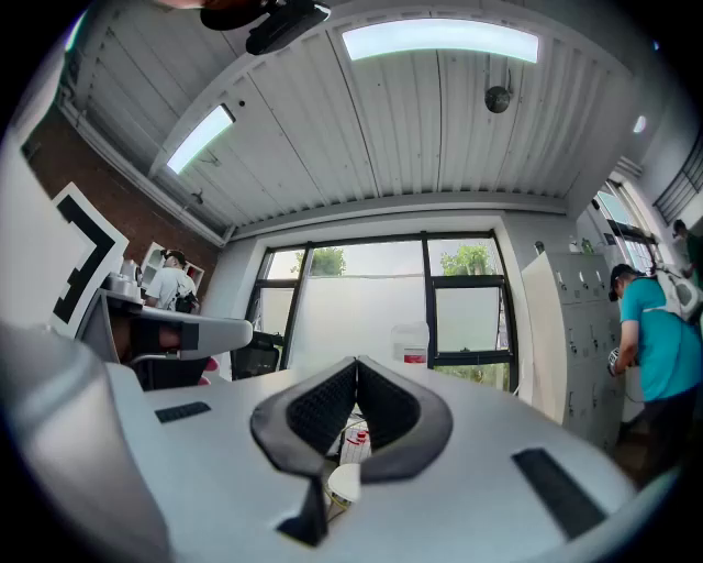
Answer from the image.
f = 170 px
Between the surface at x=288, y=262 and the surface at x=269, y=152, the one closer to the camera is the surface at x=269, y=152.
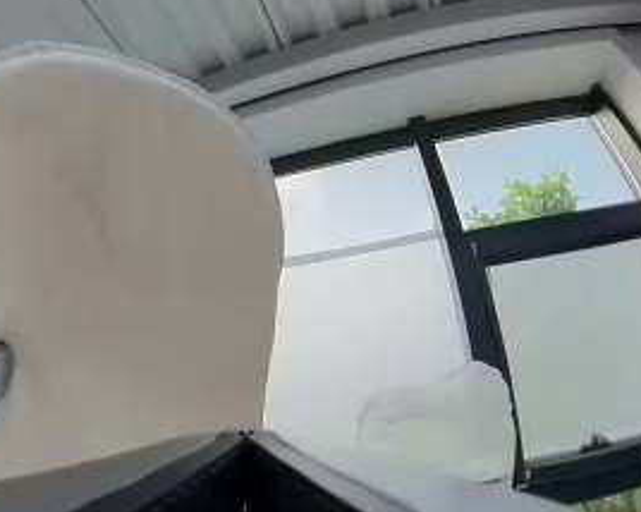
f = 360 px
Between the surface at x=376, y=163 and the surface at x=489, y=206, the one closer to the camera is the surface at x=489, y=206.
